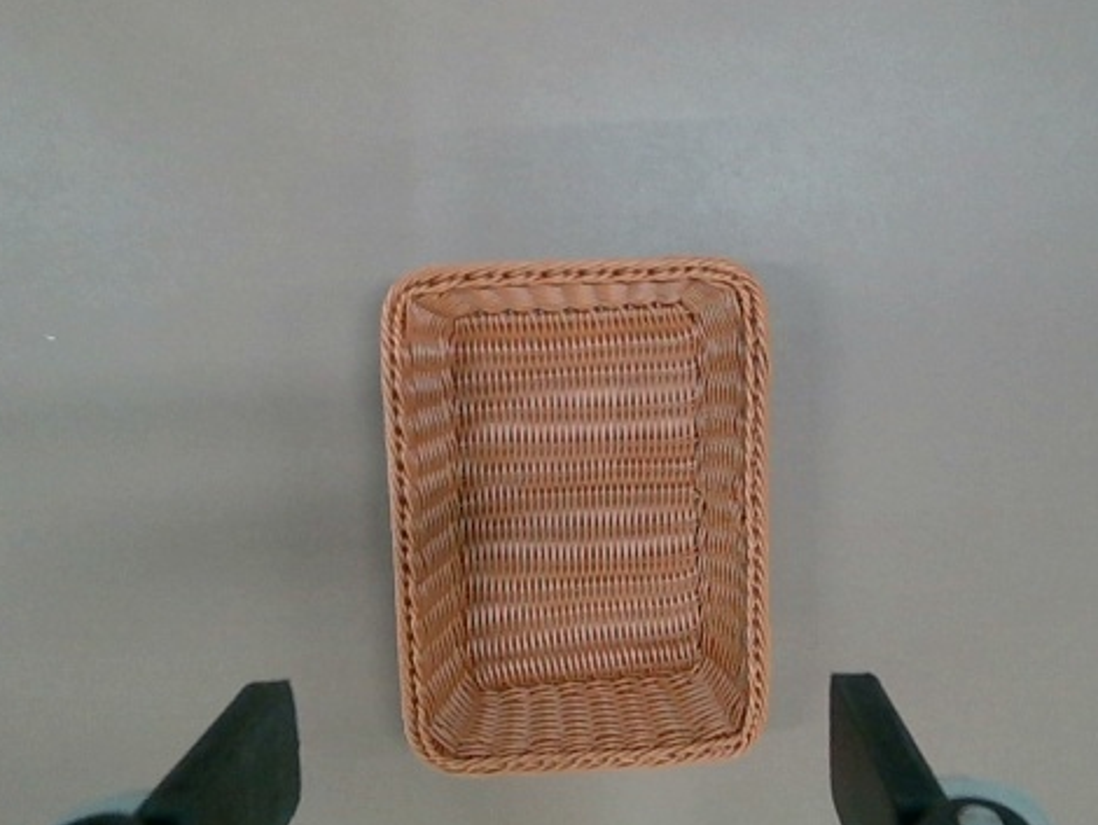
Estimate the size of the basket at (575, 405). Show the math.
Actual size: about 34.3 cm
Edge pixels: (571, 263), (592, 767)
Size in pixels = sqrt((592 - 571)^2 + (767 - 263)^2) = 504 px
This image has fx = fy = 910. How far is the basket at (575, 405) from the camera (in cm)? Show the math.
Distance = focal length * actual size / size in pixels = 910 * 34.3 / 504 = 61.9 cm
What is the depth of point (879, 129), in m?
0.617
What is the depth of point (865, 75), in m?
0.612
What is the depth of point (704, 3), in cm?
60.1
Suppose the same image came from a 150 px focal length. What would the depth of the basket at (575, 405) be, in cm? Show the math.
Distance = focal length * actual size / size in pixels = 150 * 34.3 / 504 = 10.2 cm
